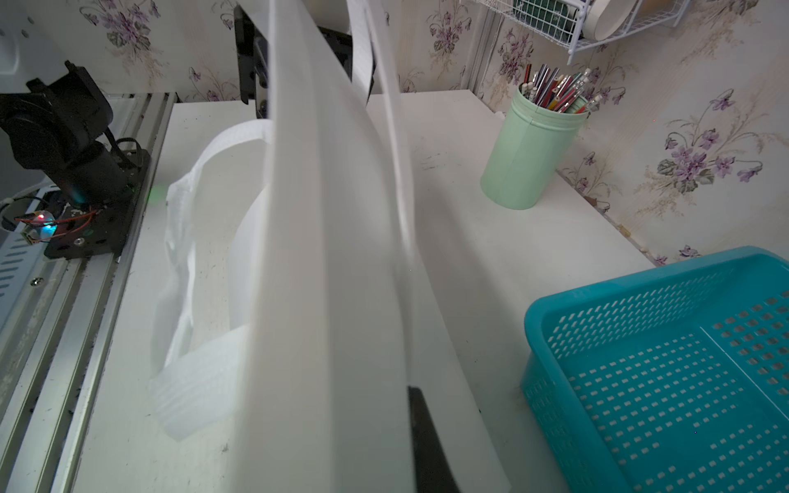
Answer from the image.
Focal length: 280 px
Question: Along the line the hand is pointing, how far ahead of the fingertips does the green pencil cup at (538,132) lie?
Options: 111.5 cm | 50.8 cm | 34.3 cm | 75.3 cm
Answer: 34.3 cm

Question: Sideways move to line up with the green pencil cup at (538,132), please.
Options: 19.0 cm right | 19.0 cm left
Answer: 19.0 cm right

Question: Can you tell me the distance from the gripper's fingers to the blue basket at (656,384)?
Options: 169.3 cm | 79.8 cm | 37.6 cm
Answer: 37.6 cm

Question: Relative to the claw's center line in the wrist camera, how far up or down is the green pencil cup at (538,132)?
Options: 4.7 cm down | 4.7 cm up
Answer: 4.7 cm up

